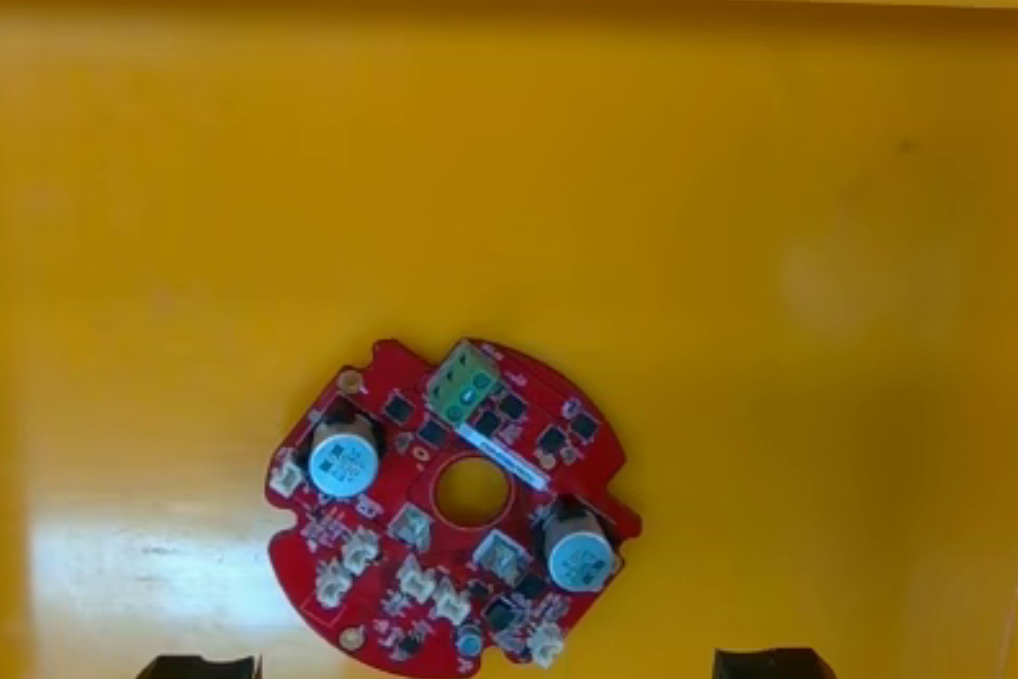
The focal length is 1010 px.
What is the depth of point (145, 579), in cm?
26.9
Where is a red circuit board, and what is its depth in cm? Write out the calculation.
Pixel: (546, 438)
Edge pixels: (311, 404), (583, 616)
Apparent size = sqrt((583 - 311)**2 + (616 - 404)**2) = 345 px
Real size ~ 9.0 cm
Depth = focal length * real size / apparent size = 1010 * 9.0 / 345 = 26.3 cm
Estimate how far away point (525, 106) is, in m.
0.23
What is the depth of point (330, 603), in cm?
24.8
